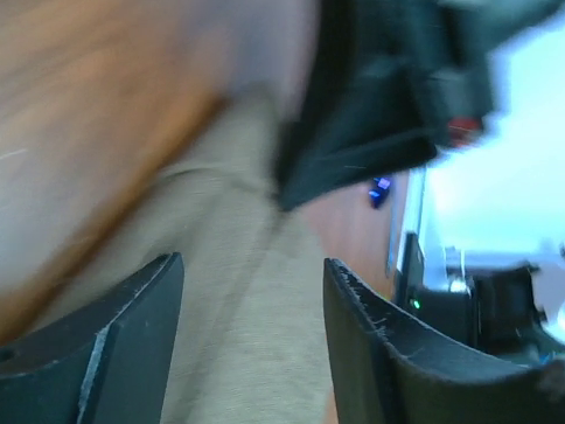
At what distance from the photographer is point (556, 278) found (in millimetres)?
404

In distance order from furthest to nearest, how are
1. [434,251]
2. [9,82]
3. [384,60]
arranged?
[434,251] → [384,60] → [9,82]

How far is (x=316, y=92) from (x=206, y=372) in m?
0.12

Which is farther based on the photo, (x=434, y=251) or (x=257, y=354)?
(x=434, y=251)

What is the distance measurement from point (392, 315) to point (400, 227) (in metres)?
0.46

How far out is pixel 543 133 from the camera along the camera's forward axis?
616mm

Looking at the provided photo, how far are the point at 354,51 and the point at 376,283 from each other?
12.24 inches

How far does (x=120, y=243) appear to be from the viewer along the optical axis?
0.15 meters

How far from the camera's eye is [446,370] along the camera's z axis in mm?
64

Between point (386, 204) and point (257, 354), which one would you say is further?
point (386, 204)

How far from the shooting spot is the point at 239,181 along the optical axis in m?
0.20

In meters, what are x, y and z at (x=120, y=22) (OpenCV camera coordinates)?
(-0.055, -0.064, 0.149)

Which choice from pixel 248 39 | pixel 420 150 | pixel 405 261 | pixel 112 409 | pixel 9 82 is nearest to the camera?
pixel 112 409

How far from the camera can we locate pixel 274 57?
0.838 ft

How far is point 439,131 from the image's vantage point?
185 mm

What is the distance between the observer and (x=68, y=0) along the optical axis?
0.428 feet

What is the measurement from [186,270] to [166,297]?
52mm

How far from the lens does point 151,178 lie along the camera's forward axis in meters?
0.16

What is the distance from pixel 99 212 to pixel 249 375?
0.10 meters

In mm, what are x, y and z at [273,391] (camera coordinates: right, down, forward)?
(-4, 83, 214)

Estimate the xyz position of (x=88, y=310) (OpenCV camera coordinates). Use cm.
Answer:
(-4.1, 2.0, 9.5)

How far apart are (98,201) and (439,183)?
669 mm

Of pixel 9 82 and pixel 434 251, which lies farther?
pixel 434 251
